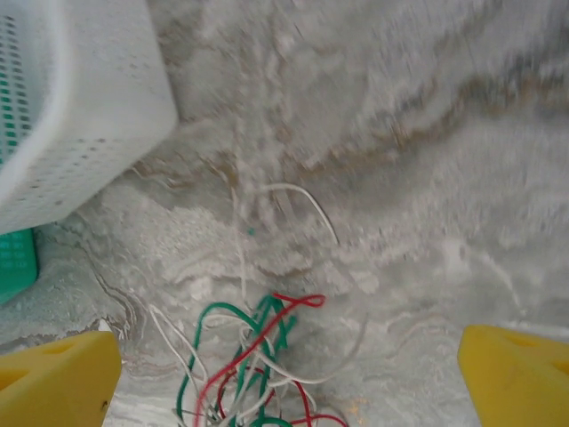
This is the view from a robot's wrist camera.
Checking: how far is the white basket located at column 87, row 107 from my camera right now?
0.184 m
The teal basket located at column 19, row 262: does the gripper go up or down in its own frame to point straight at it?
down
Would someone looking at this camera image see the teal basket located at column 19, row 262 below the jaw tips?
no
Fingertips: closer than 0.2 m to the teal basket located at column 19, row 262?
no
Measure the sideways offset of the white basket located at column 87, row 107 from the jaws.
left by 0.107 m
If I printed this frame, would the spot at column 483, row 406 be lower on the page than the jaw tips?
yes
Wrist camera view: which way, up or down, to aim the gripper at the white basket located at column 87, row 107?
up
